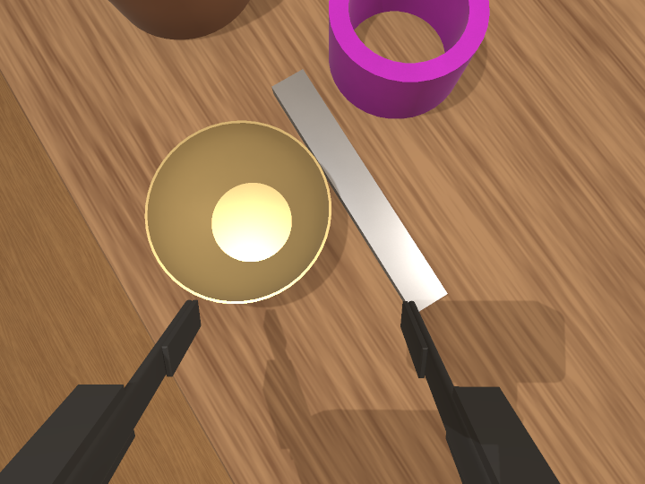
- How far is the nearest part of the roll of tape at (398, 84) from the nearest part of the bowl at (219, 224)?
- 6 centimetres
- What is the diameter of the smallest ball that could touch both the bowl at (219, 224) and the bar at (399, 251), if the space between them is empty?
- 2 centimetres
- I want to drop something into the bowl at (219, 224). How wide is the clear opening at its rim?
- 11 centimetres
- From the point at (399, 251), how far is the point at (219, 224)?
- 13 centimetres
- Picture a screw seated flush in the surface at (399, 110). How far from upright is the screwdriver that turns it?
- 90 deg
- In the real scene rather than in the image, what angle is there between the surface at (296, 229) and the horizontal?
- 45 deg
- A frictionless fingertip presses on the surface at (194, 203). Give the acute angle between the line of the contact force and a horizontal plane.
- 42 deg
